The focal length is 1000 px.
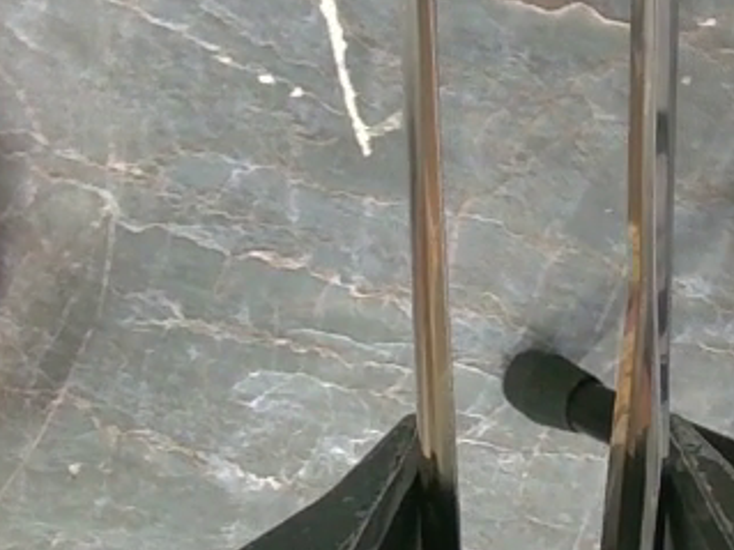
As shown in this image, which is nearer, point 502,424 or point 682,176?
point 682,176

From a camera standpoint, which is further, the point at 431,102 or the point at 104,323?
the point at 104,323

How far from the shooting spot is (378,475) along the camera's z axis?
11.6 centimetres

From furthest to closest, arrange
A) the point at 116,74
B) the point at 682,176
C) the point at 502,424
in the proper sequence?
1. the point at 502,424
2. the point at 682,176
3. the point at 116,74

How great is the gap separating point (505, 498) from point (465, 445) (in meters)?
0.023

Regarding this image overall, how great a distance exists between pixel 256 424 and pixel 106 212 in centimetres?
6.6

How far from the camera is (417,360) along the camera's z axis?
0.257 metres

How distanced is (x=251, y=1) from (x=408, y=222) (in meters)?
0.061

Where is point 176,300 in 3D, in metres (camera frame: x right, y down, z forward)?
(-0.044, 0.006, 0.250)

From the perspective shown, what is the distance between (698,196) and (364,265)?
3.45 inches

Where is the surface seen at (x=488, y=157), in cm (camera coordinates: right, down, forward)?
(3.0, -2.8, 24.1)

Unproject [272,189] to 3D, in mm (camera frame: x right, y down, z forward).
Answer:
(-21, -19, 240)

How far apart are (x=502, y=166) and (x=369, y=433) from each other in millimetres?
81

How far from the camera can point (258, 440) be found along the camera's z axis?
0.268 metres

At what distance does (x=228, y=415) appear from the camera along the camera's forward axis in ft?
0.866

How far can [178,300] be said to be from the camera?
0.820ft

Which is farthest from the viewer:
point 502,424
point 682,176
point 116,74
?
point 502,424

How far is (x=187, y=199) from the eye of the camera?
0.239 m

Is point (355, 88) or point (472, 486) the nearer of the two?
point (355, 88)

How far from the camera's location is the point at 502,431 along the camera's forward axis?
0.275m

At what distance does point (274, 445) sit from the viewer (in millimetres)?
269

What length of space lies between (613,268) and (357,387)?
2.91 inches

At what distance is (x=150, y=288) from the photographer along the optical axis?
248 mm
